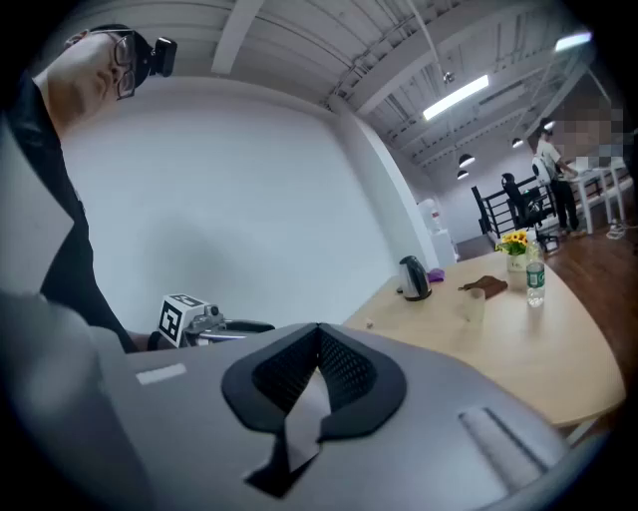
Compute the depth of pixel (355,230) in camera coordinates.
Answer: about 44.8 inches
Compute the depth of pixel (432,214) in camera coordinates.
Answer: about 66.5 inches
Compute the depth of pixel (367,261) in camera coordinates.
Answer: about 44.2 inches
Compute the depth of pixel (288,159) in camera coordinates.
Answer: about 37.1 inches
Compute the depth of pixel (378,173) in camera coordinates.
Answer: about 53.3 inches
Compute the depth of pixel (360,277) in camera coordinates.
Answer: about 40.4 inches
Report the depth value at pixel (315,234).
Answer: about 35.6 inches
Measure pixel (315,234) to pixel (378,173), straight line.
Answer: about 40.0 inches
